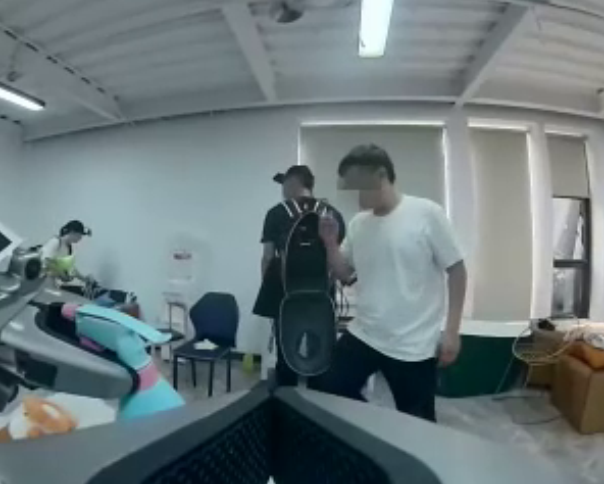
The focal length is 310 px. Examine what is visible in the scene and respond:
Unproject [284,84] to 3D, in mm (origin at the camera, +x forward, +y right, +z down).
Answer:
(2879, -161, -1570)

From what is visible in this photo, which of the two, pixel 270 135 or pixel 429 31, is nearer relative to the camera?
pixel 429 31

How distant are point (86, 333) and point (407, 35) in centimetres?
277.1

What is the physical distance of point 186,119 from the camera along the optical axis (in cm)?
323.1

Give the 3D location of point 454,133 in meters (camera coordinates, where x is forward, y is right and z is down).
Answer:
(2.962, 1.589, -1.118)

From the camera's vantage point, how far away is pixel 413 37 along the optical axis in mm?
2162

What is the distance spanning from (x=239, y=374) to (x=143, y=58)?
9.860ft

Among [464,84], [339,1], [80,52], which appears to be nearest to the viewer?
[339,1]

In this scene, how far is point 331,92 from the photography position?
285.0 cm

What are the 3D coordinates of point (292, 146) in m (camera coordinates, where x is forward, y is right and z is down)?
(3.110, -0.090, -0.994)

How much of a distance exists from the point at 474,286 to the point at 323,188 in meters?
1.826

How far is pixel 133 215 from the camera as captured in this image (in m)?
3.226

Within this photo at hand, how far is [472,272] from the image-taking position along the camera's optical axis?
2872 mm

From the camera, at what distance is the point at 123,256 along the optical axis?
3.207 metres

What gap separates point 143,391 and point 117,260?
362.2 centimetres

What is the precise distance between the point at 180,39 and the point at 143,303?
8.723 ft

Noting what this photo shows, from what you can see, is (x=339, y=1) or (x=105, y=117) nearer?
(x=339, y=1)

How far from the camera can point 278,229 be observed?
1.806m

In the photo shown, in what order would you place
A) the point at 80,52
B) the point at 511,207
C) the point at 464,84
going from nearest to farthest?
the point at 80,52, the point at 464,84, the point at 511,207

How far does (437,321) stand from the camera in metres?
1.220

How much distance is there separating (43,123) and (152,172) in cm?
199.3

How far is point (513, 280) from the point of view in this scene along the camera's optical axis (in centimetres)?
292.9
